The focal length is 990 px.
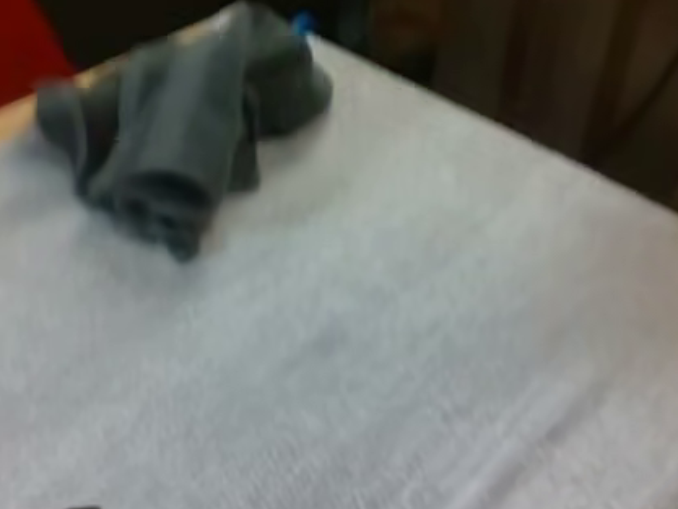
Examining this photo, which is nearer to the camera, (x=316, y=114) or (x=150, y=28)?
(x=316, y=114)

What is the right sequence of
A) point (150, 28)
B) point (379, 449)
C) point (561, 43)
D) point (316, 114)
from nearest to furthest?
point (379, 449) → point (316, 114) → point (150, 28) → point (561, 43)

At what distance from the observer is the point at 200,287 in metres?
0.606

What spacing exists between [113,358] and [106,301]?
0.150 feet

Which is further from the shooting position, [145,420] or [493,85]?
[493,85]

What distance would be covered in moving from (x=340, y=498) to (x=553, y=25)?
108.8cm

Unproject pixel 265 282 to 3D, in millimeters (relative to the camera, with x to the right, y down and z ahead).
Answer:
(-45, 17, 615)

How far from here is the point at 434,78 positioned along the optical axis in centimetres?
164.9

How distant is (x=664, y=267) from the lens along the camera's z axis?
0.658 metres

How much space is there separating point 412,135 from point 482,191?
0.256 feet

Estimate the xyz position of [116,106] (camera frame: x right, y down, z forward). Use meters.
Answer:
(-0.147, -0.098, 0.654)

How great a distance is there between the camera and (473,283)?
2.066 ft

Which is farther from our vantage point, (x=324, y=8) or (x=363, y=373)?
(x=324, y=8)

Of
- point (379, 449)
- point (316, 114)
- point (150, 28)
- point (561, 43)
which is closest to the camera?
point (379, 449)

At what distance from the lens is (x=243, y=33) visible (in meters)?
0.671

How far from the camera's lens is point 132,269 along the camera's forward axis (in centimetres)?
61.3

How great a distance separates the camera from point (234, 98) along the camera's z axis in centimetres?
64.6

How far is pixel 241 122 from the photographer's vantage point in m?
0.662

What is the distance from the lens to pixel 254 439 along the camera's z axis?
1.723ft

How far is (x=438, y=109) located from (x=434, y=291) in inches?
8.18

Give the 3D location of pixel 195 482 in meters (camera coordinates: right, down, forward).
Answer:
(-0.072, 0.115, 0.503)

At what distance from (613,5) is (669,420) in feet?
3.031

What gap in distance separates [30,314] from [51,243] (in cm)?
6.2
